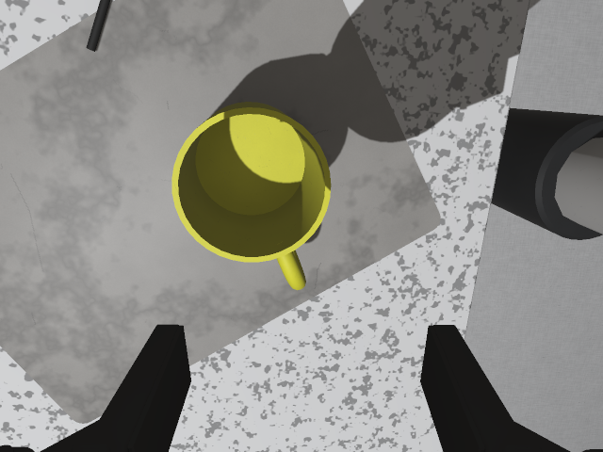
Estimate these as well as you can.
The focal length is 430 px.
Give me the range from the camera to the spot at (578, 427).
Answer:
That's 139.8 centimeters.
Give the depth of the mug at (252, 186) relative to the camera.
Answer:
Around 28.9 centimeters.
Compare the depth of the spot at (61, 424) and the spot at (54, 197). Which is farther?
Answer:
That's the spot at (61, 424).
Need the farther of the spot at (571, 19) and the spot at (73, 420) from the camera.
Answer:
It would be the spot at (571, 19).
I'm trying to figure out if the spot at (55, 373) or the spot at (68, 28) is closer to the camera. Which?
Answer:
The spot at (68, 28), it seems.
